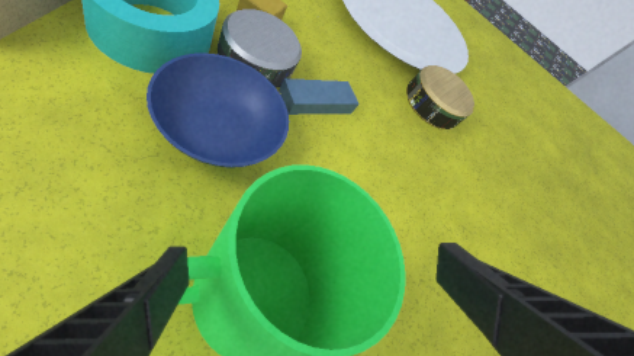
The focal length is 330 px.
Question: Looking at this frame, should the TCP go left to align with the block at (x=261, y=2)?
Answer: Yes

Question: How much must you move, and which ways, to put your fingers on the can at (x=260, y=44)? A rough figure will do.
Answer: Left: 36 millimeters; up: 125 millimeters; forward: 226 millimeters

Question: Are my fingertips within 500 millimeters of the can at (x=440, y=98)?
Answer: Yes

Question: how much do i slide the jaws over and up or down so they're lined up on the block at (x=318, y=96)
A rough figure will do.
Answer: Right: 24 millimeters; up: 75 millimeters

Question: In the wrist camera, up or down from the end effector centerline, how far is the block at (x=261, y=2)? A rough figure will do.
Answer: Up: 182 millimeters

